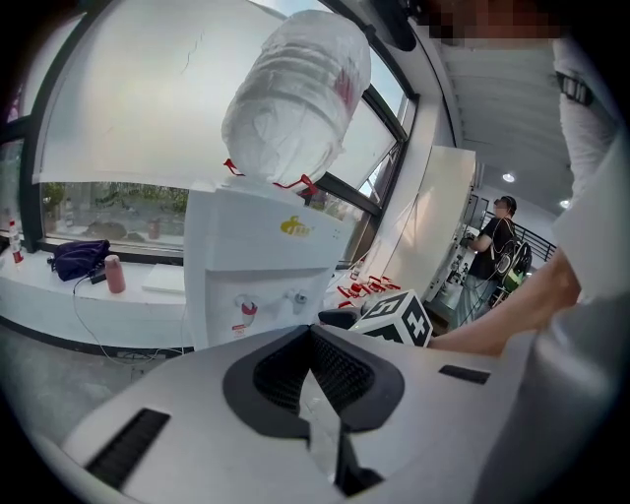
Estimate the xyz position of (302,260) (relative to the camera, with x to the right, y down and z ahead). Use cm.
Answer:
(-1.9, 1.4, 25.7)

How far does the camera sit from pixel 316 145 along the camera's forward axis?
0.224 meters

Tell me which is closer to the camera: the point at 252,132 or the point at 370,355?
the point at 370,355

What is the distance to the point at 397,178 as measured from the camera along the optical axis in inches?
50.15

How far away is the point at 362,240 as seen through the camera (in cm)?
152.9

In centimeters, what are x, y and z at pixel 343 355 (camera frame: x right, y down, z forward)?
(1.6, 5.6, 7.0)

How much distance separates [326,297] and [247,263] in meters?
0.675

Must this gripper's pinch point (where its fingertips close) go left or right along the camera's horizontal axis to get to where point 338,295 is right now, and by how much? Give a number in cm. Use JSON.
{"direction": "right", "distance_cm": 12.9}

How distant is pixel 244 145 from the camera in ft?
0.628

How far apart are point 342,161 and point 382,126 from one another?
1.950 feet

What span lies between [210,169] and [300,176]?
0.639 meters

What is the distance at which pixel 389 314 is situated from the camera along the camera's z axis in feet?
0.464

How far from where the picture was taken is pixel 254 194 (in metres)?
0.162

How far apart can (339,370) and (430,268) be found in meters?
1.336

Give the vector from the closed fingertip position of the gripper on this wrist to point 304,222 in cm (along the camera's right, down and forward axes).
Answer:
(-2.1, -9.8, 11.3)

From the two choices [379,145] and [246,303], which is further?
[379,145]

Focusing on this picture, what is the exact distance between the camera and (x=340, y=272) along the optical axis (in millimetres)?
1329

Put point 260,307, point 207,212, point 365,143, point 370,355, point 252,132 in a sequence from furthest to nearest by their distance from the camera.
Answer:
point 365,143 → point 260,307 → point 252,132 → point 207,212 → point 370,355

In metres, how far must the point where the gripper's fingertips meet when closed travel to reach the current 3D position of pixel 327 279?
0.240

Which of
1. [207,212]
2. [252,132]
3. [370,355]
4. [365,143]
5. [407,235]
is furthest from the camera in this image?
[407,235]

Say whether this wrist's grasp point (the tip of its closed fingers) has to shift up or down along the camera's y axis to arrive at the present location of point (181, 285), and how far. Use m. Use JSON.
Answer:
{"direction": "down", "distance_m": 0.090}

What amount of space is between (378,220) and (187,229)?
60.11 inches

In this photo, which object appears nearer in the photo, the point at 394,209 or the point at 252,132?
the point at 252,132

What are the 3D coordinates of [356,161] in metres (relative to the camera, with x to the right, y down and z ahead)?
(0.358, -0.747, 1.093)

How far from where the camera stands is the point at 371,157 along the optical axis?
3.786ft

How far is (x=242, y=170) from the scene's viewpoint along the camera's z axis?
9.09 inches

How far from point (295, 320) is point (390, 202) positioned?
4.633ft
